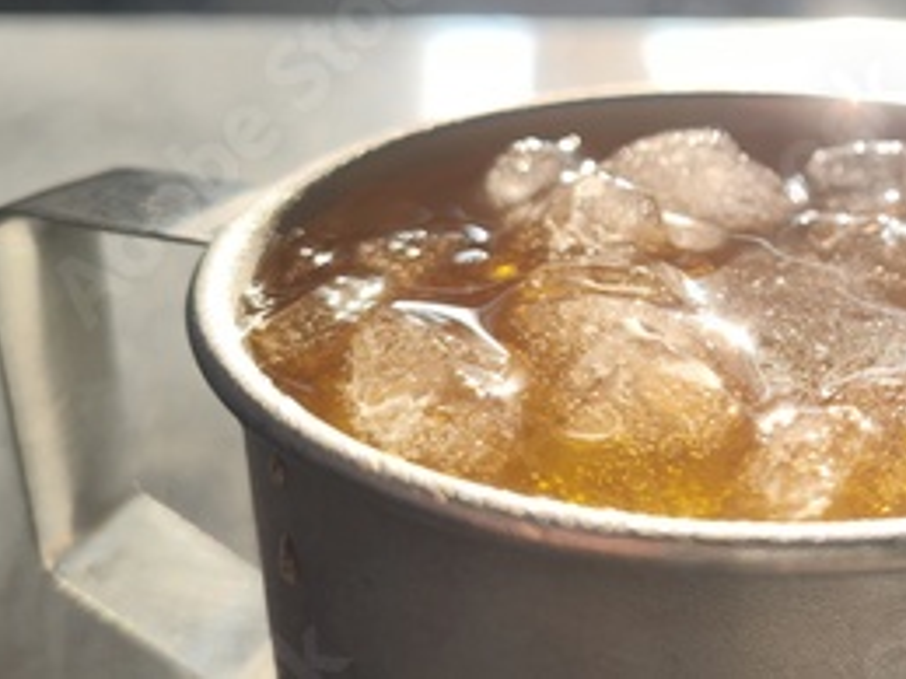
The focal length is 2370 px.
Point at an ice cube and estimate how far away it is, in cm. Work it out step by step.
Location: (627, 320)
Edge pixels: (508, 299), (757, 348)
Apparent size = sqrt((757 - 508)^2 + (348 - 299)^2) = 254 px
Actual size: about 2.2 cm
Distance from the camera = focal length * actual size / apparent size = 2370 * 2.2 / 254 = 20.5 cm
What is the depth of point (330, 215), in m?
0.21
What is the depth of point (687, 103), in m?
0.24
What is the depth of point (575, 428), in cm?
18.8
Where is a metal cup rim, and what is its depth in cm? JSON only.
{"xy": [704, 533], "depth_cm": 16.1}
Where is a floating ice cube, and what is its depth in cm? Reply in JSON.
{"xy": [820, 323], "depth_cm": 20.4}
